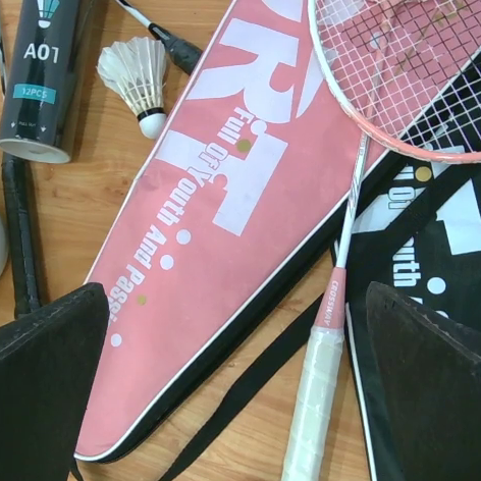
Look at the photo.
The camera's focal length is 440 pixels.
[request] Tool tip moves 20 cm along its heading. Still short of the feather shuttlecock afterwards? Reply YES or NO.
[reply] YES
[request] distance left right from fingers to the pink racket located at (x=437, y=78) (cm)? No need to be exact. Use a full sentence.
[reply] To be in line with the pink racket located at (x=437, y=78), the fingertips should slide 15 cm to the right.
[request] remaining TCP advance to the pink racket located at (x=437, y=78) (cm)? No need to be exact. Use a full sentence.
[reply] Only counting the approach direction, the pink racket located at (x=437, y=78) is forward of the fingertip plane by 22 cm.
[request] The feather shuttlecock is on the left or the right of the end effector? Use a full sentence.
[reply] Horizontally, the feather shuttlecock is offset from the gripper to the left.
